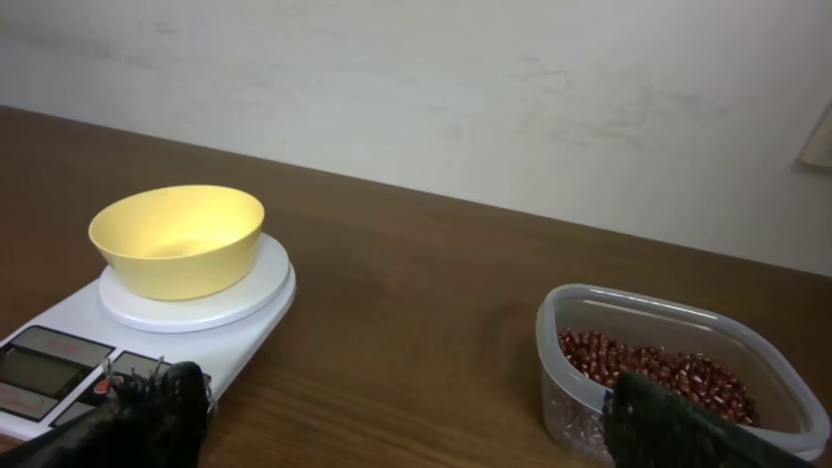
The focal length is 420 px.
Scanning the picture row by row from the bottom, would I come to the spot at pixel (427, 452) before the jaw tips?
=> Yes.
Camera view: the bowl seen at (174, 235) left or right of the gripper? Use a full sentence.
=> The side of the gripper that the bowl seen at (174, 235) is on is the left.
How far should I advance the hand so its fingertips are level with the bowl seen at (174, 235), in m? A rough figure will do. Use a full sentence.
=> Along the tool axis, the bowl seen at (174, 235) sits beyond the tool tip by 0.26 metres.
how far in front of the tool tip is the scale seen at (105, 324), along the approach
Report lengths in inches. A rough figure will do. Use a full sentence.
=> Looking down the gripper's axis, the fingertips are behind the scale seen at (105, 324) by 7 inches.
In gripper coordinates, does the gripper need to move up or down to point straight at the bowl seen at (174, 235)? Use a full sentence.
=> In the gripper's frame, the vertical direction toward the bowl seen at (174, 235) is down.
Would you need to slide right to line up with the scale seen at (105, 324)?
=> No
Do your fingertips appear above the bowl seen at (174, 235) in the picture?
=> No.
